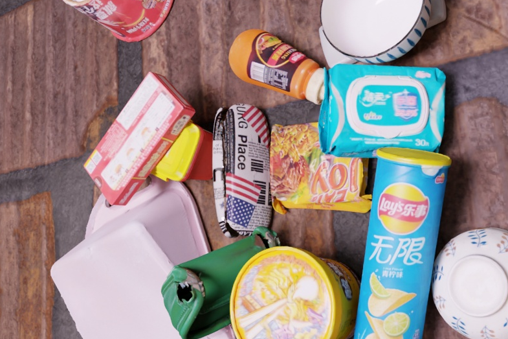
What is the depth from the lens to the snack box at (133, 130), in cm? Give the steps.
Opposite edges: (175, 88), (100, 190)
True size across the view ≈ 15.3 cm
Size in the image = sqrt((175 - 100)^2 + (190 - 88)^2) = 127 px
Focal length ≈ 590 px
Depth = focal length * true size / size in the image = 590 * 15.3 / 127 = 71.1 cm
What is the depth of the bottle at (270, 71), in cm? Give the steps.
Opposite edges: (230, 48), (324, 78)
True size across the view ≈ 11.8 cm
Size in the image = sqrt((324 - 230)^2 + (78 - 48)^2) = 99 px
Depth = focal length * true size / size in the image = 590 * 11.8 / 99 = 70.3 cm
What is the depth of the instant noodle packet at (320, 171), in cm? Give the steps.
Opposite edges: (270, 168), (368, 168)
True size across the view ≈ 11.2 cm
Size in the image = 368 - 270 = 98 px
Depth = focal length * true size / size in the image = 590 * 11.2 / 98 = 67.4 cm
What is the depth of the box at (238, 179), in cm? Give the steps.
Opposite edges: (239, 104), (243, 236)
True size across the view ≈ 15.8 cm
Size in the image = sqrt((243 - 239)^2 + (236 - 104)^2) = 132 px
Depth = focal length * true size / size in the image = 590 * 15.8 / 132 = 70.6 cm
